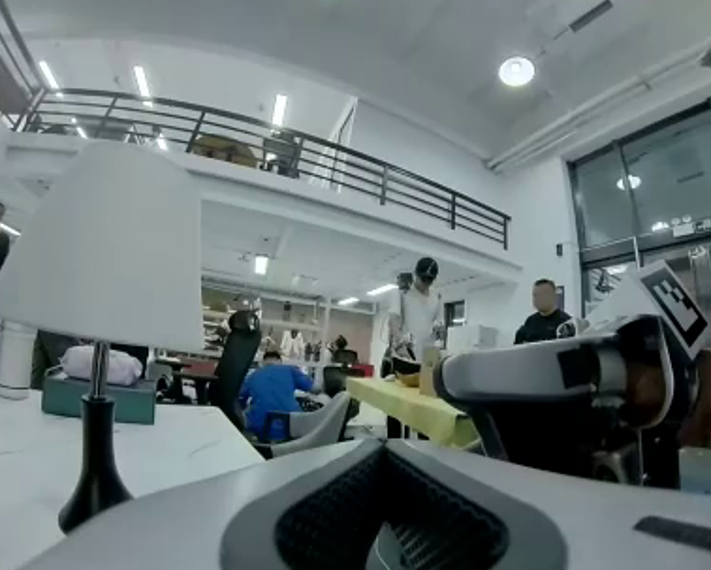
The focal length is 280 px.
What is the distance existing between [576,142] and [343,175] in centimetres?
394.7

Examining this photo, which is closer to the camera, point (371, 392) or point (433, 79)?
point (371, 392)

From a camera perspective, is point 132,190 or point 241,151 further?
point 241,151

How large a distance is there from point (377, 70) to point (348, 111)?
2.653 feet

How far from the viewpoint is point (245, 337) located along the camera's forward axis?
1.78m

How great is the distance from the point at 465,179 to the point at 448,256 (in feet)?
5.62

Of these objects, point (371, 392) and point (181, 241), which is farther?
point (371, 392)

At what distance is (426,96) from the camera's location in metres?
4.36

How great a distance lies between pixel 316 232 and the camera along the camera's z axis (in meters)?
3.67

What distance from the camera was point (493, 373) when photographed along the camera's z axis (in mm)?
125

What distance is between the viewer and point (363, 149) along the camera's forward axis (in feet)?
13.61

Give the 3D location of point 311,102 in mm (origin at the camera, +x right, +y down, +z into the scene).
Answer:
(-749, -2958, 4240)

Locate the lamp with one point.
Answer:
[98,258]

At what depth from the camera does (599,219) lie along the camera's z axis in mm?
3630

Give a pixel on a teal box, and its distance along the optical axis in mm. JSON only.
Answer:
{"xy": [130, 403], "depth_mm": 508}

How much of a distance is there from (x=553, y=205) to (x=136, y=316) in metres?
5.38

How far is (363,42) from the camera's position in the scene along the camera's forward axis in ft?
12.06

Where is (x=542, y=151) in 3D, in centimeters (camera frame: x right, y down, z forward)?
(325.3, -244.1, 423.0)

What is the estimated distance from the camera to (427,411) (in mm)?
1216
